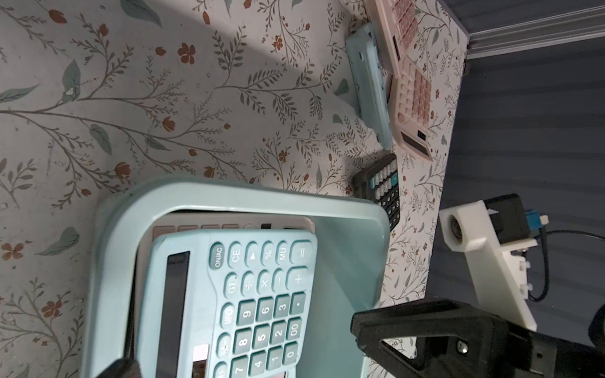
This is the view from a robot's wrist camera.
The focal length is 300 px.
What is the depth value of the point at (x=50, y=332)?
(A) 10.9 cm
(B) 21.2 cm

B

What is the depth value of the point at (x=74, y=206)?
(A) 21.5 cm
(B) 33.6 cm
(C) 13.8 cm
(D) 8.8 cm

A

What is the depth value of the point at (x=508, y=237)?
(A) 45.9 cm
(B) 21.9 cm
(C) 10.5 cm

B

